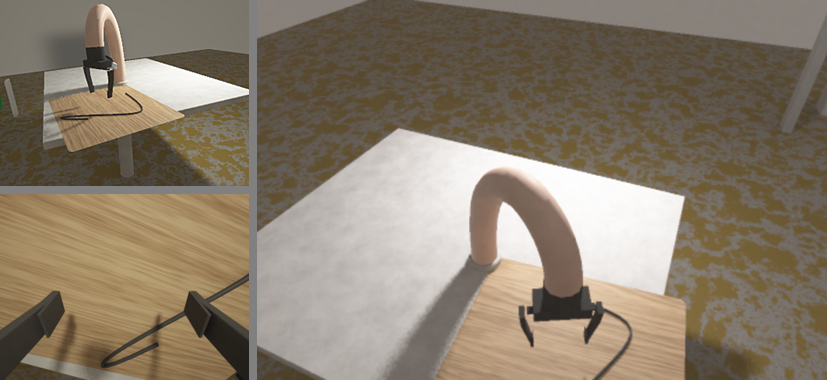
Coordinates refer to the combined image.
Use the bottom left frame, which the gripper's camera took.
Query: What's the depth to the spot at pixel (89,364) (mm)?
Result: The distance between the lens and the spot at pixel (89,364) is 254mm.
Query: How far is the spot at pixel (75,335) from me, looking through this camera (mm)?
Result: Measured from the camera, the spot at pixel (75,335) is 217mm away.
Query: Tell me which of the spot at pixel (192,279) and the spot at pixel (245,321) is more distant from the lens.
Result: For the spot at pixel (192,279) versus the spot at pixel (245,321), the deeper object is the spot at pixel (245,321).
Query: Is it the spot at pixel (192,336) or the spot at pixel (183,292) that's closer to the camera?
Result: Of the spot at pixel (192,336) and the spot at pixel (183,292), nearest the camera position is the spot at pixel (183,292).
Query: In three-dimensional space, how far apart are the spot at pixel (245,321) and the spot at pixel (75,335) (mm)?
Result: Going straight from the spot at pixel (245,321) to the spot at pixel (75,335) covers 260mm.
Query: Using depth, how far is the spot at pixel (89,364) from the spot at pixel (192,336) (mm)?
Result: The Euclidean distance from the spot at pixel (89,364) to the spot at pixel (192,336) measures 189mm.
